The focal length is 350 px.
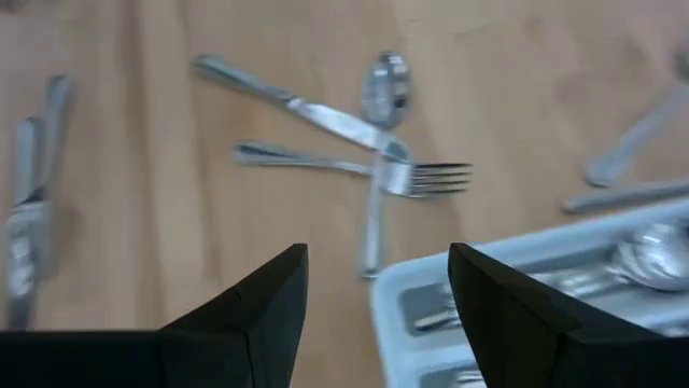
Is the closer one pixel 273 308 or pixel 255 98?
pixel 273 308

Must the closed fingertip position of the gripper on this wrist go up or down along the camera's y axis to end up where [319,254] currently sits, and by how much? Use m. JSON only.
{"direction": "down", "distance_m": 0.026}

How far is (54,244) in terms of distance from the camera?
0.285m

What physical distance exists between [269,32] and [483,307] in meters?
0.315

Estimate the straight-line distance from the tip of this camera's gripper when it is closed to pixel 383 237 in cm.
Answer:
15.7

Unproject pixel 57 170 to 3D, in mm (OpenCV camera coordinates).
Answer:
(-253, -22, 303)

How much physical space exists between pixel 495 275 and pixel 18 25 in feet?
1.609

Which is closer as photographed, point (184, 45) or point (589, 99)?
point (589, 99)

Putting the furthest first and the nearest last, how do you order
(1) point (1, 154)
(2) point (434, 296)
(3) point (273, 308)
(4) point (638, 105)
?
(1) point (1, 154) > (4) point (638, 105) > (2) point (434, 296) > (3) point (273, 308)

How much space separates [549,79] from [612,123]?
0.059 meters

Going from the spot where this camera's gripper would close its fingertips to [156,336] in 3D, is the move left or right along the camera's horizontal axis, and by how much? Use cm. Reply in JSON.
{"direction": "left", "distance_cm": 3.0}

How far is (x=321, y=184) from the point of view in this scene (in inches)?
11.02

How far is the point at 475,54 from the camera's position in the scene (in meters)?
0.298

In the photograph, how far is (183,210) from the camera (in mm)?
284

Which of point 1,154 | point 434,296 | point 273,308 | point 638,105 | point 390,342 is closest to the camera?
point 273,308

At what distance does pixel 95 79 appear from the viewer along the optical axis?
12.78 inches

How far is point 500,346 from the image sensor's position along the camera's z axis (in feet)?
0.254

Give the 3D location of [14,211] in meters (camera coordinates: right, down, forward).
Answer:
(-0.277, 0.013, 0.288)

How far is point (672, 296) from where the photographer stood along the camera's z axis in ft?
0.713

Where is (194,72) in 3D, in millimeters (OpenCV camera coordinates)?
(-139, -113, 317)

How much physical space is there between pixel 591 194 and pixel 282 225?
236 millimetres

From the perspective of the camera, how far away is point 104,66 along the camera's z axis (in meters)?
0.327

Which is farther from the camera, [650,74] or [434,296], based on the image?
[650,74]

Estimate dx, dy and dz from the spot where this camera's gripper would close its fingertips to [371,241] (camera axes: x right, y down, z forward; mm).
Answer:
(9, 16, 155)

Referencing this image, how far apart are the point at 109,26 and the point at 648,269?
492 millimetres

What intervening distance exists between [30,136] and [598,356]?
42.0 centimetres

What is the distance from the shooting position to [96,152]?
304 millimetres
